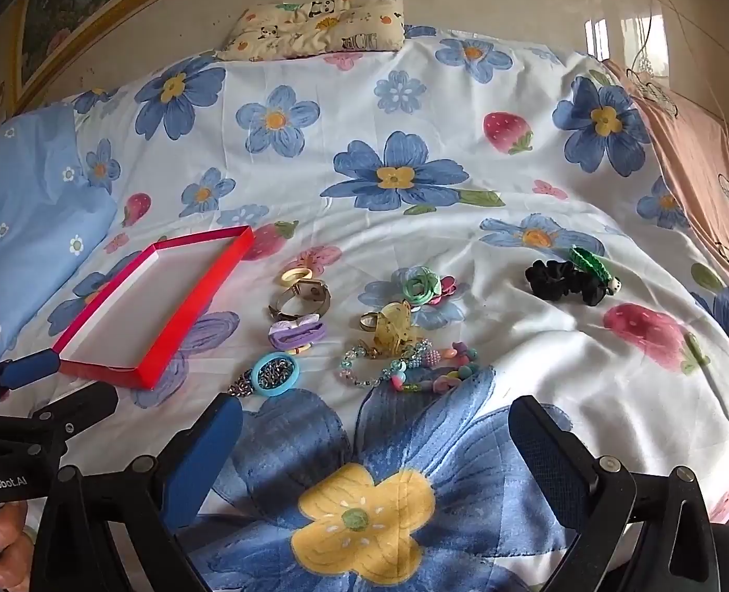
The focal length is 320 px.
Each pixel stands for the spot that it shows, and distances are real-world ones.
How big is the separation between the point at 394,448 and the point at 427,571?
0.240 feet

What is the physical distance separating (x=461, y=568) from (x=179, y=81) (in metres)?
0.93

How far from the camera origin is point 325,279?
0.37 m

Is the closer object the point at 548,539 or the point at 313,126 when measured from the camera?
the point at 548,539

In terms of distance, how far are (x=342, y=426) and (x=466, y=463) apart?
7.7 centimetres

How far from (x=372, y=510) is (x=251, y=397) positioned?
130 mm

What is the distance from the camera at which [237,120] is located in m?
0.59

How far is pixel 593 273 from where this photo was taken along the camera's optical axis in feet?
0.94

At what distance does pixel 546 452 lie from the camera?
7.5 cm

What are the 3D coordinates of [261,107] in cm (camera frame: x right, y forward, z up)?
(-22.8, 59.0, 41.4)

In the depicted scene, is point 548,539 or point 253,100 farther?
point 253,100

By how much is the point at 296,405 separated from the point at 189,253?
37.5cm

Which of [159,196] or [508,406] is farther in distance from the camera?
[159,196]

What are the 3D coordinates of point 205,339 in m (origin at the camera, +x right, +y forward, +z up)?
(-0.161, 0.293, -0.043)

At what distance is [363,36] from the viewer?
0.53 metres

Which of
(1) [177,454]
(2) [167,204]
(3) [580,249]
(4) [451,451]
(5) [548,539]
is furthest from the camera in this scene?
(2) [167,204]

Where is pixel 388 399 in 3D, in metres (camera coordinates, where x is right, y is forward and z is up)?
(0.015, 0.203, -0.068)

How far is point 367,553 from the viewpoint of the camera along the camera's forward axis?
0.412ft

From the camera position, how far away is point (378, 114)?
2.018 feet

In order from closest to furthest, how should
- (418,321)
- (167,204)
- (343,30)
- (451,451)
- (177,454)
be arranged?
(177,454) < (451,451) < (418,321) < (343,30) < (167,204)

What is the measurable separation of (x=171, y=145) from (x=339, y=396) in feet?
2.43

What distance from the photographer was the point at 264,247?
0.48m

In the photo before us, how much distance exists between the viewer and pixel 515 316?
26.1cm
